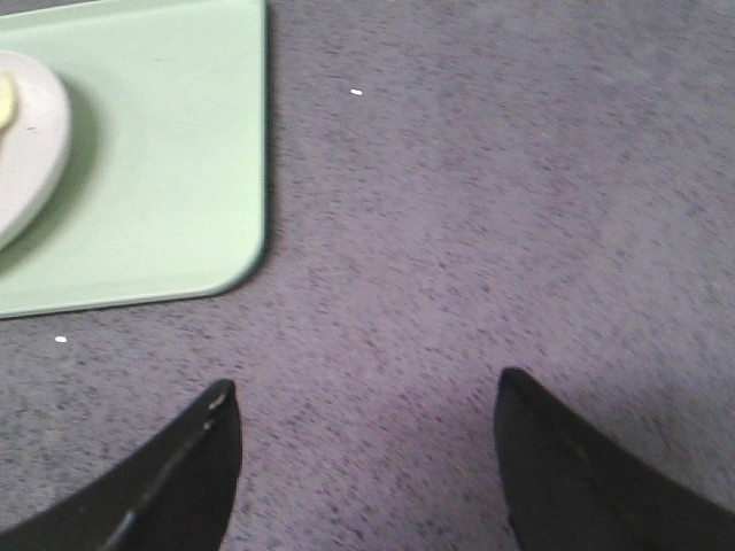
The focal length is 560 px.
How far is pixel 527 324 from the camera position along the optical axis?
289mm

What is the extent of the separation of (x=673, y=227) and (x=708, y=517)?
0.907 ft

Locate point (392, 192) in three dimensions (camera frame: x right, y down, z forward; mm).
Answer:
(17, -42, 339)

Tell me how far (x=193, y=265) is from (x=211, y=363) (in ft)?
0.201

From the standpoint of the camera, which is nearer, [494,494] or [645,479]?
[645,479]

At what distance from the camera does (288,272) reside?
0.320 meters

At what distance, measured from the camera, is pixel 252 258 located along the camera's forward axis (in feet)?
1.019

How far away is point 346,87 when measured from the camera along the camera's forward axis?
1.267ft

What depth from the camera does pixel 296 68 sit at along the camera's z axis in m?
0.401

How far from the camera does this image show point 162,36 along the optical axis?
0.430 meters

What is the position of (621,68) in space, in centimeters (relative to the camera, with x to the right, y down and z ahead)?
(16.5, -12.4, 36.5)

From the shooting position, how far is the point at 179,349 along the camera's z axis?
1.000 ft

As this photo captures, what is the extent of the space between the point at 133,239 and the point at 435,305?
0.606 ft

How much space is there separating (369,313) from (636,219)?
0.509 ft

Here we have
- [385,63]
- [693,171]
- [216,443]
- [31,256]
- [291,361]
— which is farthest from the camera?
[385,63]

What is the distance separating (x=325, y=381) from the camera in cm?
28.7

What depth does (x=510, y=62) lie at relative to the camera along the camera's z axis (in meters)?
0.380

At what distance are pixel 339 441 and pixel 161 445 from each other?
0.196 metres

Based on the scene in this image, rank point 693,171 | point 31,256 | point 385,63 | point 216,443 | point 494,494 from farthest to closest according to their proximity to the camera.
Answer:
point 385,63 > point 31,256 > point 693,171 > point 494,494 > point 216,443

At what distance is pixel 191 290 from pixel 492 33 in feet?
0.876

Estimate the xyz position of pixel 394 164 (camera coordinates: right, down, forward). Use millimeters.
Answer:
(19, -60, 349)

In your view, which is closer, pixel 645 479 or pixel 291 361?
pixel 645 479

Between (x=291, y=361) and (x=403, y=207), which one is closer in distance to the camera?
(x=291, y=361)
